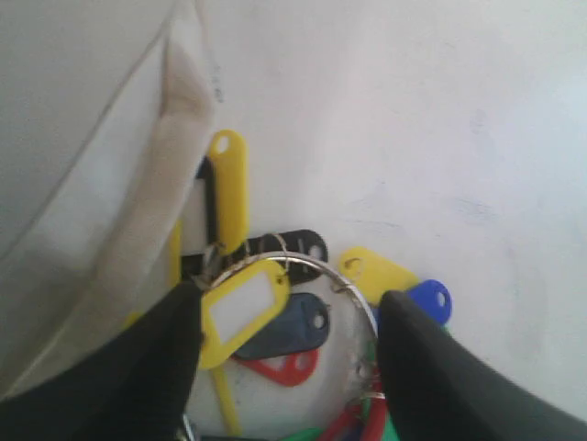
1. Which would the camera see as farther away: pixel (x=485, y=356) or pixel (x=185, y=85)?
Pixel (x=485, y=356).
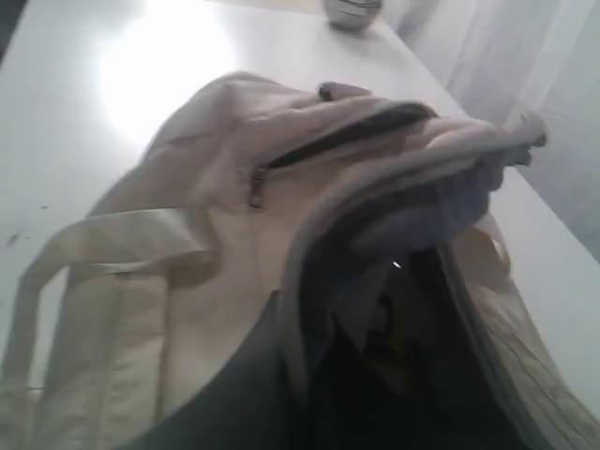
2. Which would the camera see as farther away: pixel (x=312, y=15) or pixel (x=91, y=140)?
Pixel (x=312, y=15).
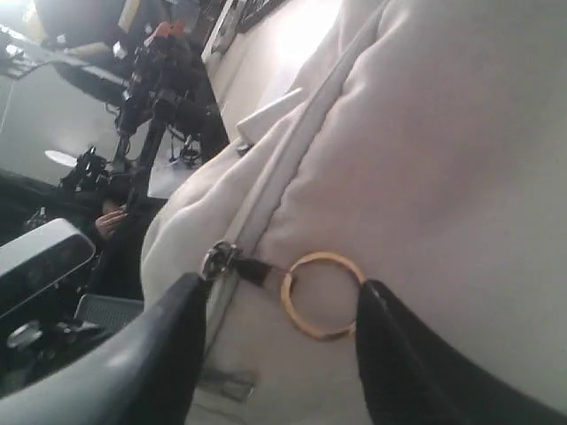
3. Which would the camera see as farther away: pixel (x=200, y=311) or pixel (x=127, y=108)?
Pixel (x=127, y=108).
